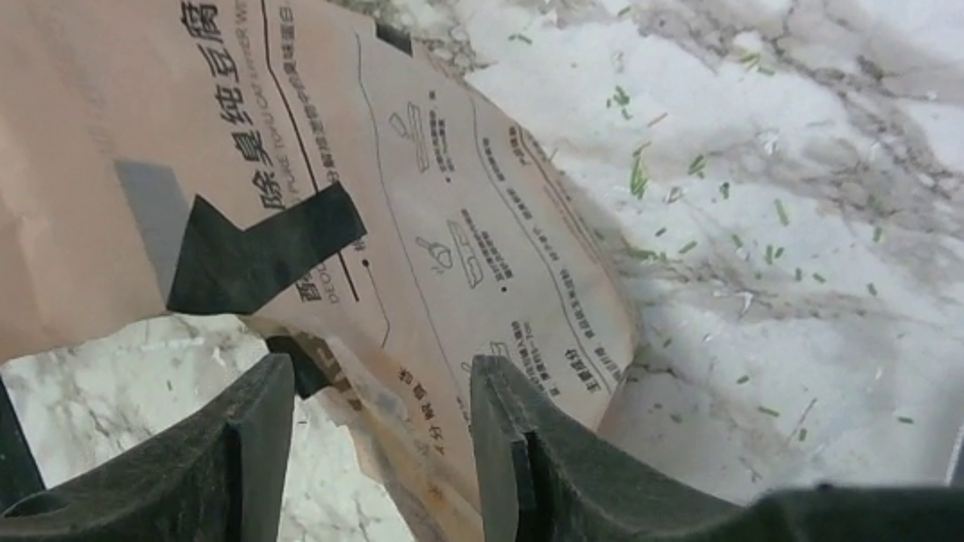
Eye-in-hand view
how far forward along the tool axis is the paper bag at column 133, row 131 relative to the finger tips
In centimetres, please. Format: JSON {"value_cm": 4.2}
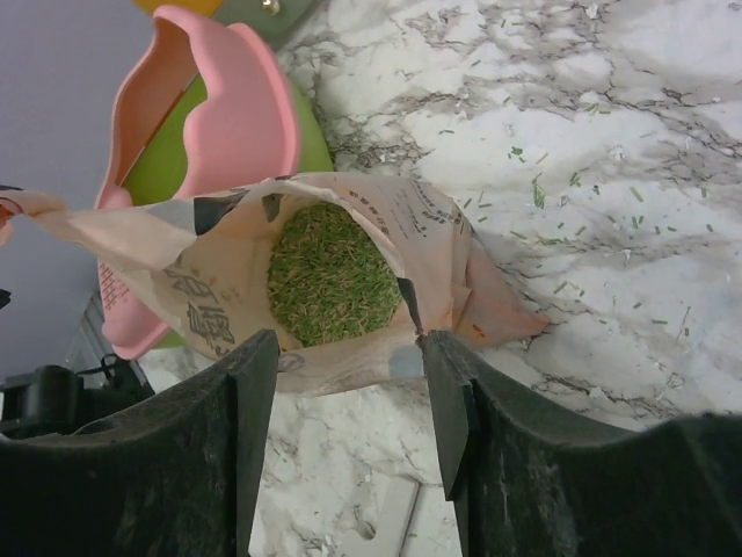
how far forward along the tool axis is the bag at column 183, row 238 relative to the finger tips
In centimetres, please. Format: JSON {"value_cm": 5.0}
